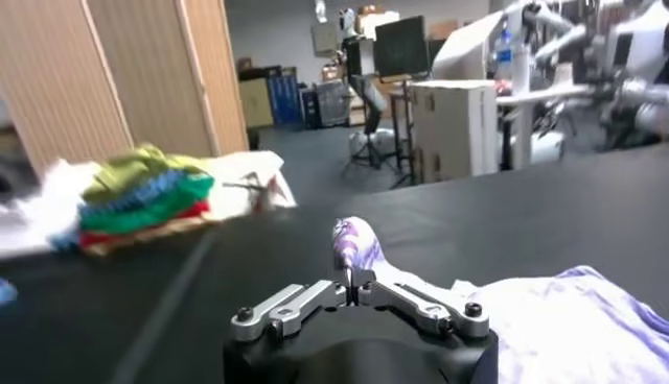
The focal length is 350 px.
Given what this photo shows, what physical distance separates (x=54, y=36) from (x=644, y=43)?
2.94 metres

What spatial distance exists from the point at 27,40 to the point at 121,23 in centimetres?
43.5

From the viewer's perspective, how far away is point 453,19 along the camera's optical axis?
620.4 cm

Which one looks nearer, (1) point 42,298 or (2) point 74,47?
(1) point 42,298

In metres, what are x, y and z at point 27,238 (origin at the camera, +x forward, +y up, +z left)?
(0.694, -0.093, 0.628)

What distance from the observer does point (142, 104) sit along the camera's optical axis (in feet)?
6.51

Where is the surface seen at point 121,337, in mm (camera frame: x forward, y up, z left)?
(363, -155, 228)

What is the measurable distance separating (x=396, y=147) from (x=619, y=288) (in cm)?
335.0

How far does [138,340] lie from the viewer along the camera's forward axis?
13.99 inches

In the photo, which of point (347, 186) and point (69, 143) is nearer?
point (69, 143)

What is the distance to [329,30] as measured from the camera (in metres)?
6.86

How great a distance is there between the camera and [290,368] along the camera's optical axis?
0.14 m

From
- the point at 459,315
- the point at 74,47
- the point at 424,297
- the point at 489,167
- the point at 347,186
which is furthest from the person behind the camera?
the point at 347,186

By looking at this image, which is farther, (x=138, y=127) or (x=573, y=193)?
(x=138, y=127)

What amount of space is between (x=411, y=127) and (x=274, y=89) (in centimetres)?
568.1

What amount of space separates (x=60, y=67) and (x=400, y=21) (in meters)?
1.90

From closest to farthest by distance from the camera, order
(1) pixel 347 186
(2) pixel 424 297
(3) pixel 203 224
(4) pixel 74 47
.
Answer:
(2) pixel 424 297 → (3) pixel 203 224 → (4) pixel 74 47 → (1) pixel 347 186

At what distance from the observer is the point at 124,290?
0.46m

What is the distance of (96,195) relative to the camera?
25.52 inches

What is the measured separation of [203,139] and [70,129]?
696mm

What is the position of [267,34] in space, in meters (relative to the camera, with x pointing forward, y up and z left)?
(6.977, 3.223, 1.391)

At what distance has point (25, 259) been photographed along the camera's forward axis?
607mm

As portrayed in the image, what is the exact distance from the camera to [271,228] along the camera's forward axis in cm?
56.6
